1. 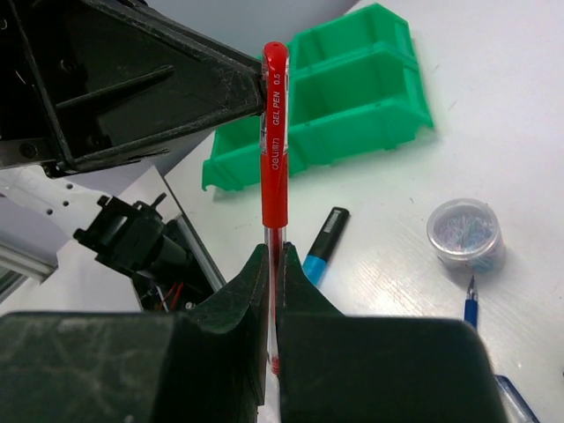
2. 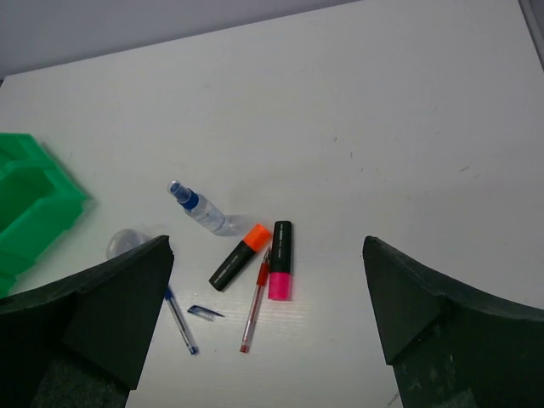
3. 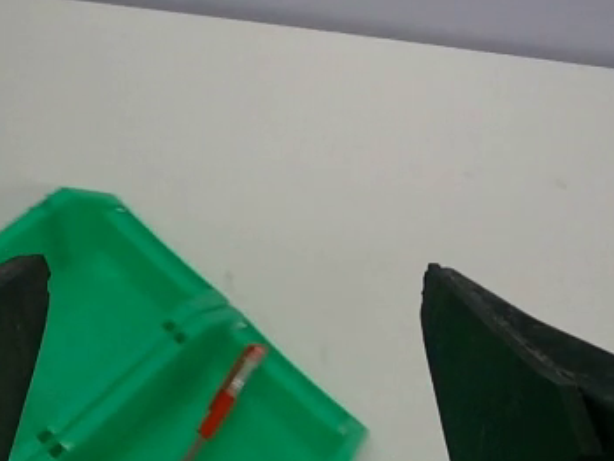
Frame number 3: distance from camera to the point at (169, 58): 59.6 cm
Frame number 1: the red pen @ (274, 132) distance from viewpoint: 12.0 cm
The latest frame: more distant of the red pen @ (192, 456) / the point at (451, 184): the point at (451, 184)
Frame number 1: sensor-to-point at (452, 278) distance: 33.3 cm
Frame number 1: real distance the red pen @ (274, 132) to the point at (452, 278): 28.4 cm
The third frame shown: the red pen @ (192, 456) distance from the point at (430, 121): 35.3 cm
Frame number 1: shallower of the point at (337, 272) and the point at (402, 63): the point at (337, 272)
